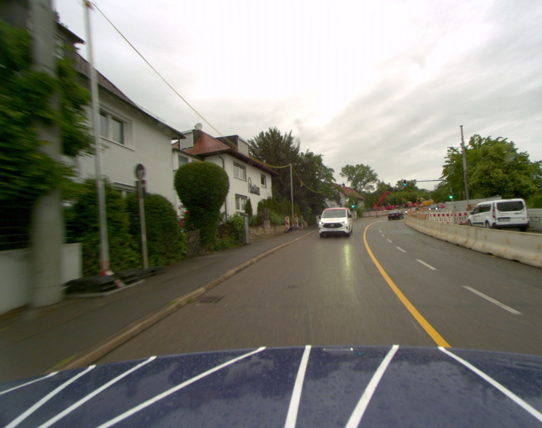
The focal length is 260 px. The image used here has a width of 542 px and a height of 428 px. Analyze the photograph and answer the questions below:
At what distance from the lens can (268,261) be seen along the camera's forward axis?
9.58m

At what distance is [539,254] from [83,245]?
36.0ft

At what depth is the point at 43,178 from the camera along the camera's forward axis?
4.93 m

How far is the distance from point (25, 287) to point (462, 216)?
24.7m

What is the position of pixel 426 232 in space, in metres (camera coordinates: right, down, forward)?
(9.46, 1.12, 14.39)

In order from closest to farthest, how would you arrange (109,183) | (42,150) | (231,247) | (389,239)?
(42,150), (109,183), (231,247), (389,239)

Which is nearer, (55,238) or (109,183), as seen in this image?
(55,238)

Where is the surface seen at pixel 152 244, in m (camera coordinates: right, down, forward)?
(-3.32, 0.89, 8.12)

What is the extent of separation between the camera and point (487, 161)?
24489 millimetres

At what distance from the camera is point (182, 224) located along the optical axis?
11043 mm

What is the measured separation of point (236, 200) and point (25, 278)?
16.1 m

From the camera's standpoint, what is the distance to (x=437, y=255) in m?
8.79

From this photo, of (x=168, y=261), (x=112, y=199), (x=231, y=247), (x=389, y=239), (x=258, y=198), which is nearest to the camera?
(x=112, y=199)

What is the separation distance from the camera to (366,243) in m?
13.1

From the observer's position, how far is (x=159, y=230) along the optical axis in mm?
8406

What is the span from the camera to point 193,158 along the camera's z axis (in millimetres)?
20001

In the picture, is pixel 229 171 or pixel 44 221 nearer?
pixel 44 221

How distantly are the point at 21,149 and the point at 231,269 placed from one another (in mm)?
5018

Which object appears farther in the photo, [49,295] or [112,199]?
[112,199]

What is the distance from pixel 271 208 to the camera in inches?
800

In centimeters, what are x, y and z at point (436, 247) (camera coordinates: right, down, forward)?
(724, 146, 1028)

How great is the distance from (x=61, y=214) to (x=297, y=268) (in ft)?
18.4

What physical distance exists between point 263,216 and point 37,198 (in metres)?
14.6
